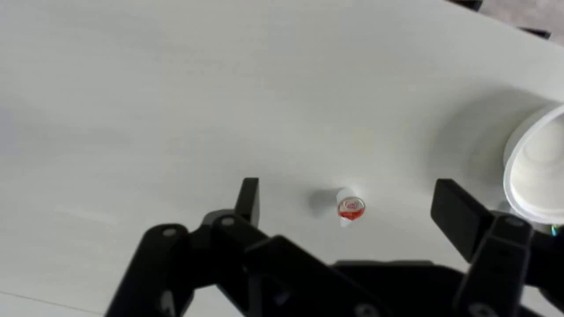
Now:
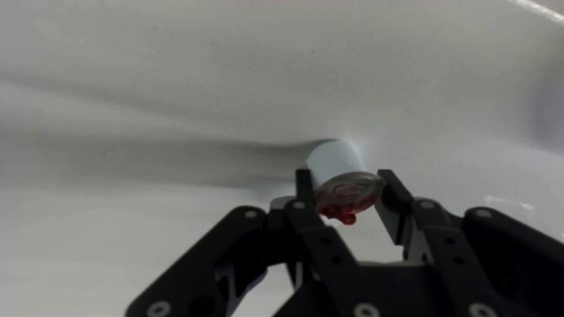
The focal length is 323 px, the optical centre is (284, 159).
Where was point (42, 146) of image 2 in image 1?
[238, 183]
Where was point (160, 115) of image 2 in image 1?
[283, 173]
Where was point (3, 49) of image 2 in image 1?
[244, 150]
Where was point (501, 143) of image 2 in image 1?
[422, 195]
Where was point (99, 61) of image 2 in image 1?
[270, 154]
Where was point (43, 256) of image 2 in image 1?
hidden
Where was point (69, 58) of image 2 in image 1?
[261, 153]
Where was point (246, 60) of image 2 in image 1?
[316, 155]
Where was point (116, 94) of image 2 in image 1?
[271, 165]
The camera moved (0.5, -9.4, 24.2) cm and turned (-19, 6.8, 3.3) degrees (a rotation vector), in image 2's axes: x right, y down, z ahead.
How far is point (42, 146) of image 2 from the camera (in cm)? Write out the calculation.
Match in image 1: (238, 183)
Lens distortion: small
Without the rotation = (238, 183) rotated by (19, -6.8, -3.3) degrees = (194, 77)
Shift in x = 194 - 42 = 152 px
Pixels from centre = 194 - 284 = -90 px
Depth = (focal length * move right - pixels from centre * move ahead) / shift = (323 * 0.5 - (-90) * 24.2) / 152 = (161.5 - (-2178)) / 152 = 2339.5 / 152 = 15.4 cm
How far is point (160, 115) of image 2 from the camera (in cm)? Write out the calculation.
Match in image 1: (283, 173)
Lens distortion: small
Without the rotation = (283, 173) rotated by (19, -6.8, -3.3) degrees = (241, 64)
Shift in x = 241 - 160 = 81 px
Pixels from centre = 241 - 284 = -43 px
Depth = (focal length * move right - pixels from centre * move ahead) / shift = (323 * 0.5 - (-43) * 24.2) / 81 = (161.5 - (-1040.6)) / 81 = 1202.1 / 81 = 14.8 cm
